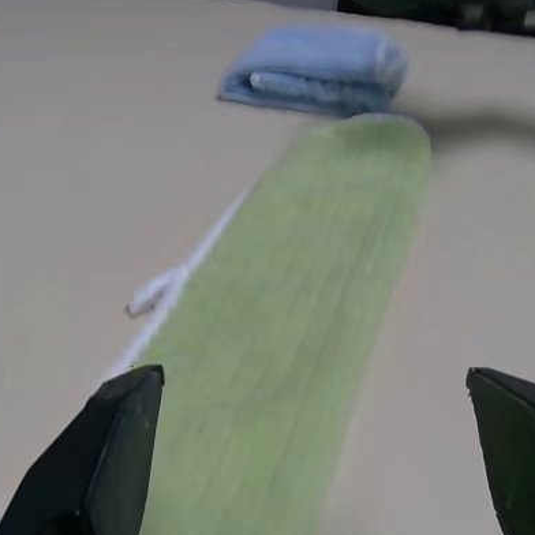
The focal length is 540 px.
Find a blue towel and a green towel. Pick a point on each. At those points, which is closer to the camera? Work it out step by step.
Blue towel: at (344, 71), depth ≈ 48.7 cm
Green towel: at (262, 344), depth ≈ 28.3 cm
Depths: 28.3 < 48.7
Closer to the camera: green towel
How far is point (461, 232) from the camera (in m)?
0.38
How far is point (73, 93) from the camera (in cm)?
53.4
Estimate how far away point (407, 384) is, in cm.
28.1
